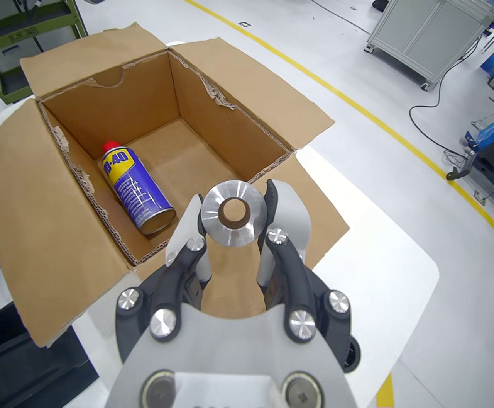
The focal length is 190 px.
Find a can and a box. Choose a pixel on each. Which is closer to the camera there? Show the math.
Can: pixel (136, 184), depth ≈ 30.1 cm
Box: pixel (154, 93), depth ≈ 36.6 cm
Compare the depths: 30.1 < 36.6
Closer: can
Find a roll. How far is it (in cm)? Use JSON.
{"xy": [247, 228], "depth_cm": 10.6}
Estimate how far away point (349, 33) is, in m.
2.347
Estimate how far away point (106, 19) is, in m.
1.748
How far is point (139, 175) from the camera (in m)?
0.311
